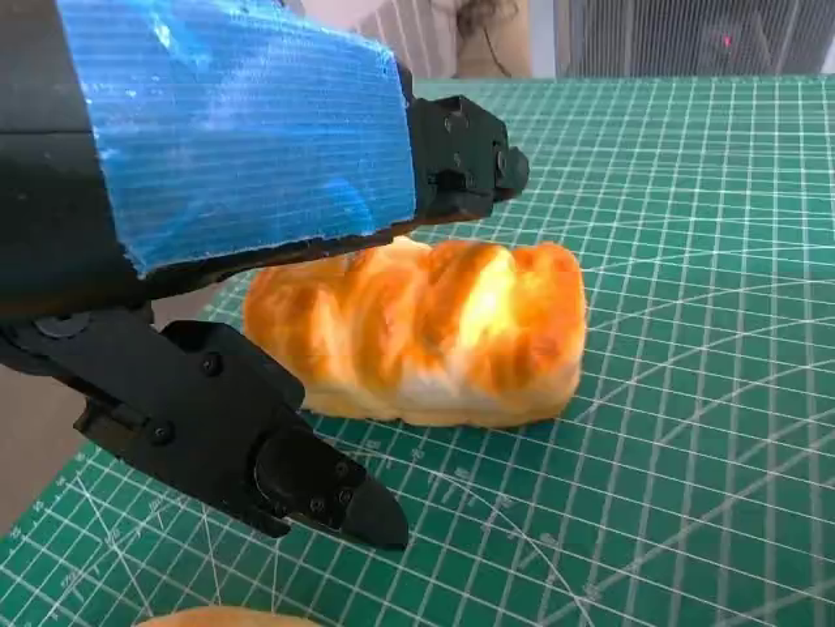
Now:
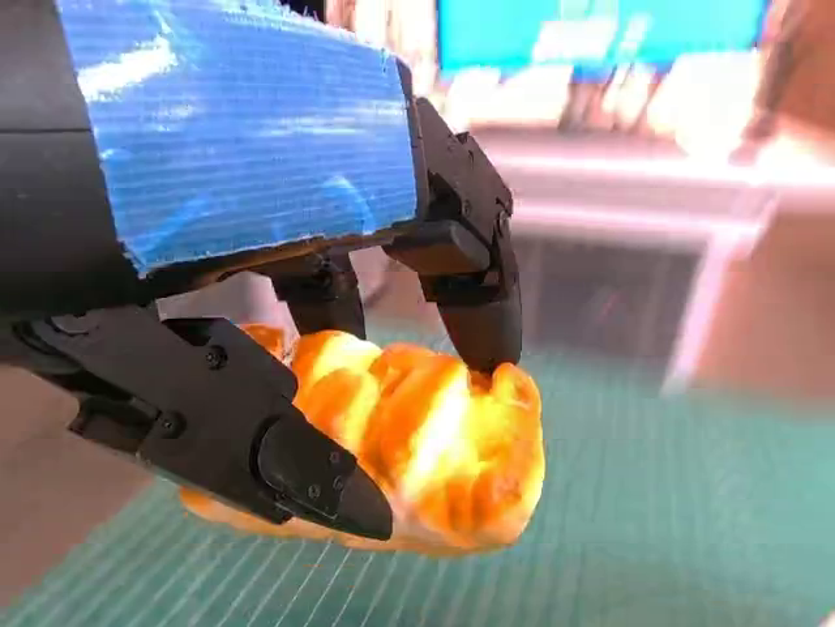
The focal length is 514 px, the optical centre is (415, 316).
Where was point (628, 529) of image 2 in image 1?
[767, 253]
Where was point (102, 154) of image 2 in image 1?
on the gripper
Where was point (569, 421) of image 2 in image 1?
[690, 149]
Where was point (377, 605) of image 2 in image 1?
hidden
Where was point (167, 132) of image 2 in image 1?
on the gripper
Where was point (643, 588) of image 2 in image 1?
[787, 309]
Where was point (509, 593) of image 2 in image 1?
[625, 329]
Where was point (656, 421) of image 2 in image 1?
[809, 131]
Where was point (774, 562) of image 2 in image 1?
out of view
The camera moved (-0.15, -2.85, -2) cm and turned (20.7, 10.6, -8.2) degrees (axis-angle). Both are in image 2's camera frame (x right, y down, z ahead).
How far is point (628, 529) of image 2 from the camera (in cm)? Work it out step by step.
Same point in image 1: (767, 253)
Lens distortion: small
Corrected for the turn = (767, 253) rotated by (-20.7, -10.6, 8.2) degrees = (643, 480)
Disparity in y = 480 - 529 = -49 px
Pixels from centre = 480 - 316 = 164 px
Depth = (focal length × move down - pixels from centre × move ahead) / disparity = (514 × (-2.85) - 164 × (-2)) / (-49) = (-1464.9 - (-328)) / (-49) = -1136.9 / (-49) = 23.2 cm
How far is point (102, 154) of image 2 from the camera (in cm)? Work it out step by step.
Same point in image 1: it moves with the camera, so can't triangulate
Depth by eye ≈ 5.3 cm
